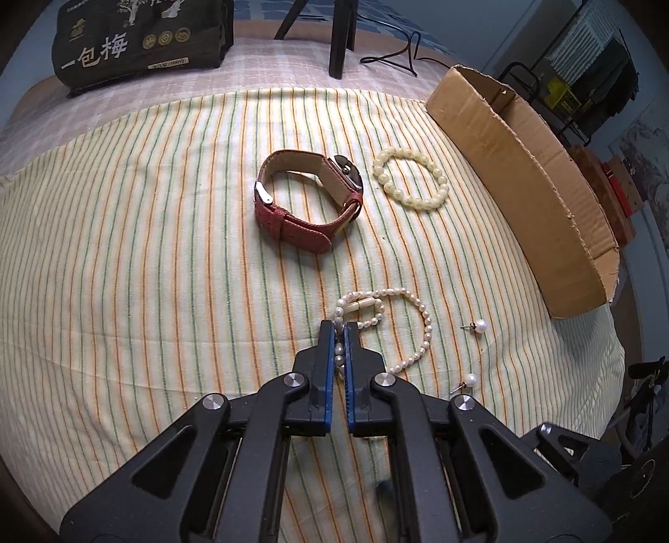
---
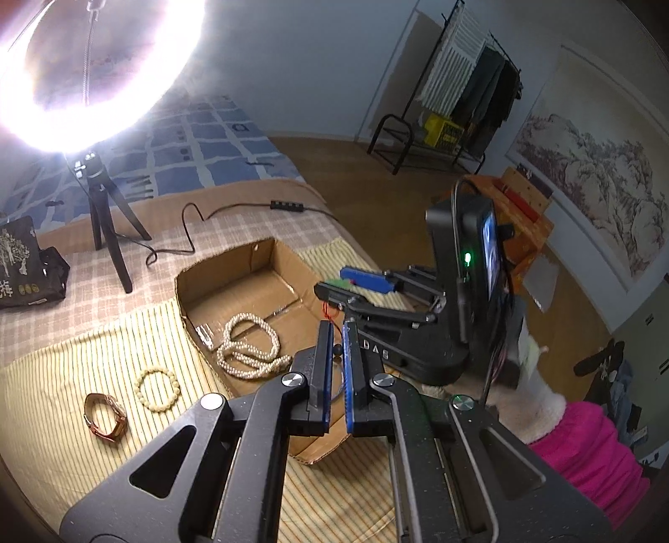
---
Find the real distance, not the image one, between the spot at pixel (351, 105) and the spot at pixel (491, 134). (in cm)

It comes to 136.4 cm.

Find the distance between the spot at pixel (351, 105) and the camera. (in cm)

170.5 cm or so.

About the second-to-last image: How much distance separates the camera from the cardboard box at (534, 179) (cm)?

About 14.5 cm.

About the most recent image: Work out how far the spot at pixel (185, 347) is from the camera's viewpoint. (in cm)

27.0 cm or so.

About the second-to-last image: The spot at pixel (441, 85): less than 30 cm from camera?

yes

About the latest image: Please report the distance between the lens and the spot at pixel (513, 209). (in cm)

132.6 cm.

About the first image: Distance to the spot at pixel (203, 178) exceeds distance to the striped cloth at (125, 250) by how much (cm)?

Around 2.8 cm deeper.

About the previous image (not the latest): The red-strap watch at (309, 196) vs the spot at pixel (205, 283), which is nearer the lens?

Should be the spot at pixel (205, 283).

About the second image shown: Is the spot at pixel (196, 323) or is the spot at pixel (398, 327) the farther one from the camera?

That's the spot at pixel (196, 323).

